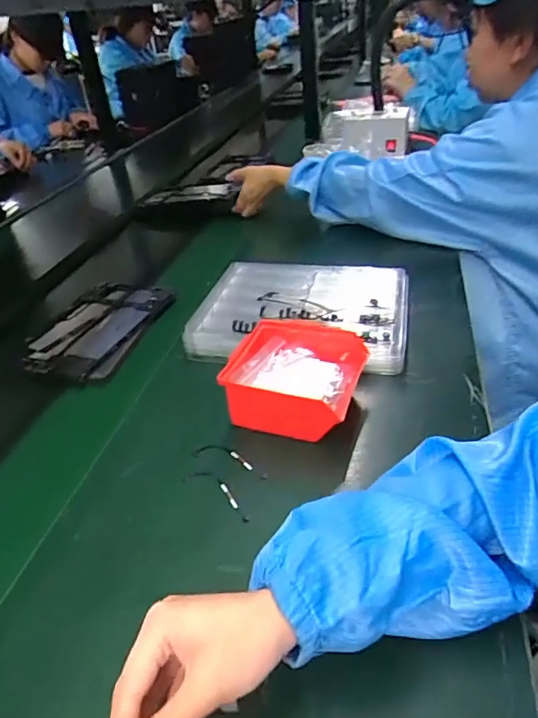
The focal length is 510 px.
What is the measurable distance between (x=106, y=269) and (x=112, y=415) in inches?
26.51

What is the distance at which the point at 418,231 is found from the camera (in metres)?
0.848

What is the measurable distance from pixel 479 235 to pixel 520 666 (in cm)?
62.9

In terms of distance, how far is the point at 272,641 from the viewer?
28.4cm

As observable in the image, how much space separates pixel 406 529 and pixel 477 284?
0.643 m

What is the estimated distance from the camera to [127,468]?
51.8 cm

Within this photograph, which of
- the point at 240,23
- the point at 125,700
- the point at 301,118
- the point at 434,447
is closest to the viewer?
the point at 125,700

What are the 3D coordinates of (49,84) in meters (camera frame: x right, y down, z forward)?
(-0.780, -0.972, 1.802)

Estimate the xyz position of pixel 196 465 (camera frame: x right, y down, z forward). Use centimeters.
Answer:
(-7.4, 10.8, 51.8)

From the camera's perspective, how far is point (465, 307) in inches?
34.40

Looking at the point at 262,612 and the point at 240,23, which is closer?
the point at 262,612

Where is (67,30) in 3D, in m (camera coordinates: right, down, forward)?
(-0.621, -1.011, 1.563)

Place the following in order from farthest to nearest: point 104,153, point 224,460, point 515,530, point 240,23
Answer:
1. point 240,23
2. point 104,153
3. point 224,460
4. point 515,530

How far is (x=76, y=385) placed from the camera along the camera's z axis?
0.649 meters

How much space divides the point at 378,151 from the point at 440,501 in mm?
1182

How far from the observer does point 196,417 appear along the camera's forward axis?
0.576 meters

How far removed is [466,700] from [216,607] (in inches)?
7.12

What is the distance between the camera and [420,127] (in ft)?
4.575

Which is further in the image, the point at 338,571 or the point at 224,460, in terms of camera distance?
the point at 224,460

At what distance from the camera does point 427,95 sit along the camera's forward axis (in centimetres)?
151.7

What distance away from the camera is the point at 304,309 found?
67.6 centimetres

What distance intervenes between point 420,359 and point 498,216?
10.34 inches

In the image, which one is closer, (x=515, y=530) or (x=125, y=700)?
(x=125, y=700)
